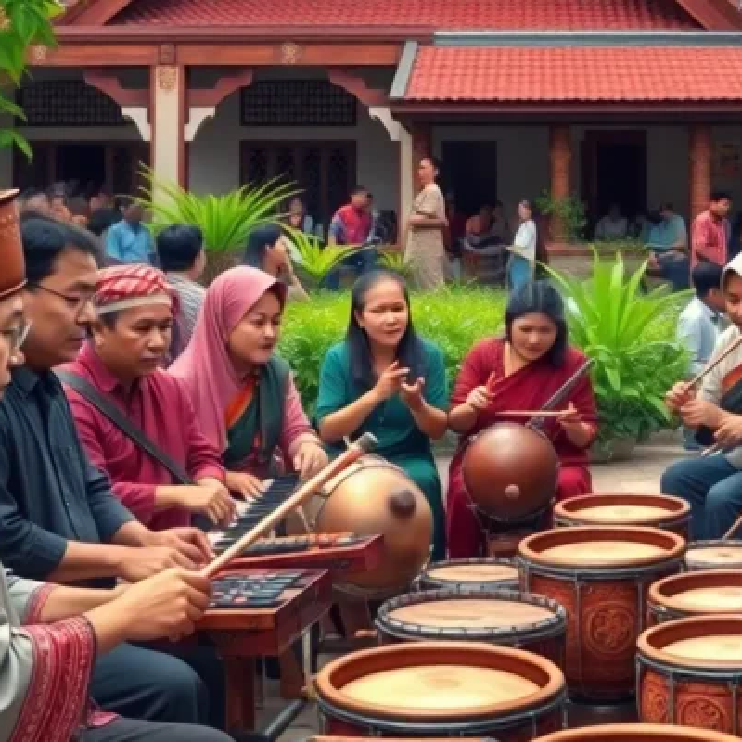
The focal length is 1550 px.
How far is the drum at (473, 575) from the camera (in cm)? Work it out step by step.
Endpoints: (417, 578), (519, 577)
True size ~ 33.3 cm
Apparent size = sqrt((519 - 417)**2 + (578 - 577)**2) = 102 px
Distance = focal length * true size / apparent size = 1550 * 33.3 / 102 = 506.0 cm
